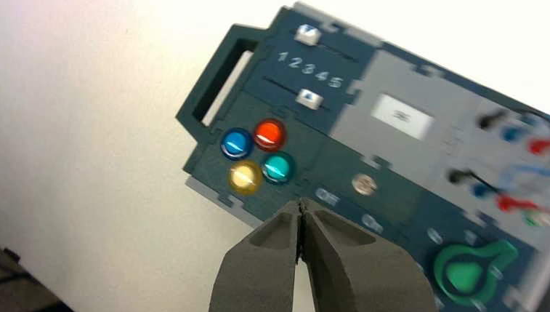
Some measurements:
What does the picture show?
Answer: A robot gripper is held over a dark task board with buttons, sliders and cables on a pale surface.
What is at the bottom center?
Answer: Dark gripper fingers
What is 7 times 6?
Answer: 42
Say which is nearer to the lens: the green button seen at [277, 168] or the point at [186, 196]. Answer in a sentence.
Answer: It looks like the green button seen at [277, 168] is nearer.
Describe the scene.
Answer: A dark board with a handle lies on a pale surface, fitted with colored round buttons, two white sliders, a small light panel and some colored cables. A dark two-fingered gripper reaches in from the bottom of the picture. The right side of the board looks blurry.
